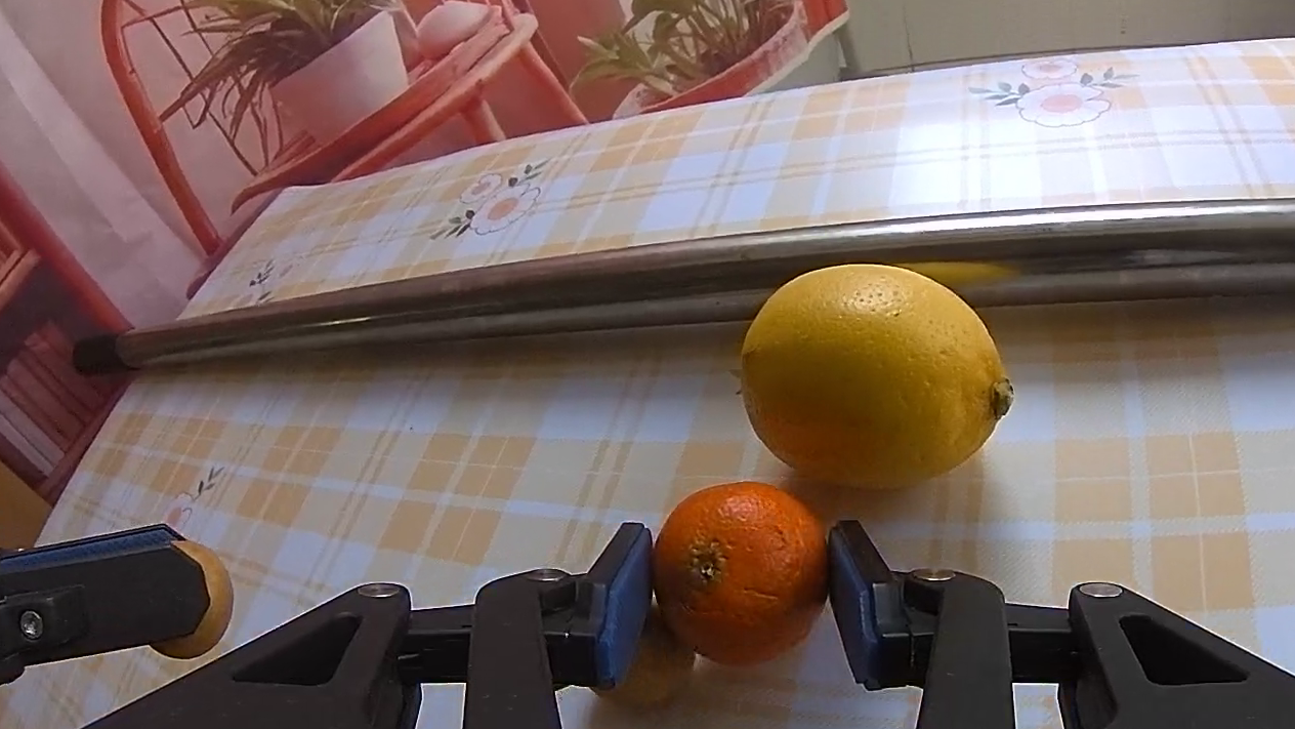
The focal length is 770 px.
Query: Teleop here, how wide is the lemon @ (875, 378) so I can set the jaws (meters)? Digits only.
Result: 0.059
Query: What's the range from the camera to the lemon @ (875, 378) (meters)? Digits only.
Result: 0.162
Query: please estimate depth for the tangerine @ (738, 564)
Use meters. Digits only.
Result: 0.126
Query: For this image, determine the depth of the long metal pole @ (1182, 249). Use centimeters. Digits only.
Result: 18.3
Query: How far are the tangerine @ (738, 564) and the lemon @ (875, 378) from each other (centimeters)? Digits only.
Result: 5.5
